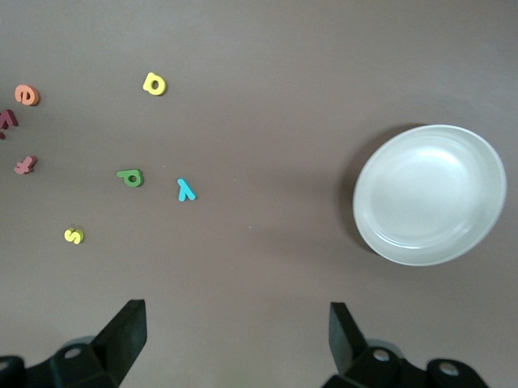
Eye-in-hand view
Does the end effector need a leftward or rightward shift to align with the plate at (429, 198)?
Answer:
Right.
what's the forward distance to the plate at (429, 198) from the fingertips along the gripper's pointing direction
Measure in centimetres.
Answer:
27.2 cm.
Check the wrist cam and decide if the hand goes up or down to aim at the plate at (429, 198).
Answer:
Up.
